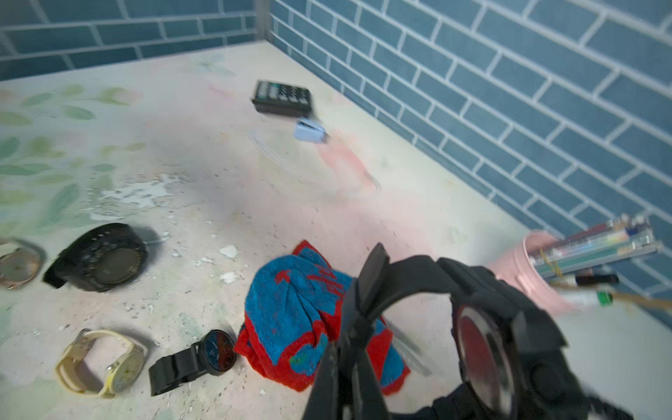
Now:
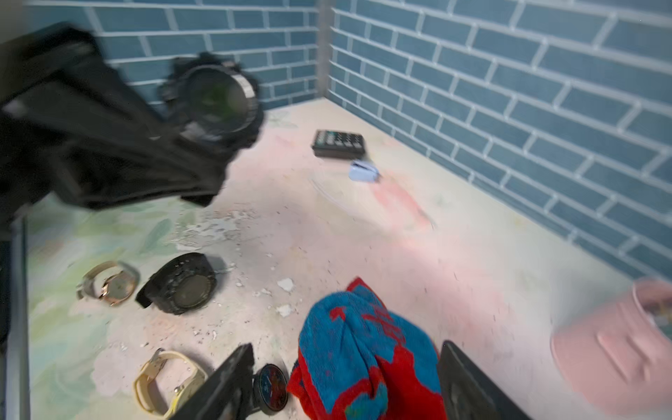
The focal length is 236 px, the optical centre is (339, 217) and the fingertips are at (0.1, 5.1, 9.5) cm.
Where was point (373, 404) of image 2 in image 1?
[314, 352]
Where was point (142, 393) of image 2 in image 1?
[69, 376]
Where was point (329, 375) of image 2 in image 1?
[276, 332]
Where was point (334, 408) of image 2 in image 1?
[279, 360]
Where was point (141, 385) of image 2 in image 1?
[66, 368]
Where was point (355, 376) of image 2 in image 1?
[300, 330]
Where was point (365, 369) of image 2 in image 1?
[309, 323]
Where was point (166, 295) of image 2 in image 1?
[83, 273]
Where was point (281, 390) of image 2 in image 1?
[228, 351]
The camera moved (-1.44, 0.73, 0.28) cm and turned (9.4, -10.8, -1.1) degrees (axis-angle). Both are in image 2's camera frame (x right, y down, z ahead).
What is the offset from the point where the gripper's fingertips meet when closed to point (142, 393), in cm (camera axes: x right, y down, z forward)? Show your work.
Same point in image 1: (69, 376)
Lens distortion: small, but non-square pixels can throw off triangulation
Depth by eye ~ 22.4 cm
Right of the camera ~ -18.8 cm
Down from the camera ~ 15.5 cm
From the fingertips = (right, down, depth) - fingertips = (-18.8, 15.5, 22.4) - (0.1, 5.1, 9.5) = (-18.9, 10.4, 12.9) cm
Between the fingers? no
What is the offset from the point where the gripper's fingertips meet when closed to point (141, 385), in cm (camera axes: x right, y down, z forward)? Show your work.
Same point in image 1: (66, 368)
Lens distortion: small, but non-square pixels can throw off triangulation
Depth by eye ~ 22.8 cm
Right of the camera ~ -19.2 cm
Down from the camera ~ 15.2 cm
From the fingertips = (right, down, depth) - fingertips = (-19.2, 15.2, 22.8) - (0.1, 5.1, 9.5) = (-19.3, 10.1, 13.3) cm
Between the fingers? no
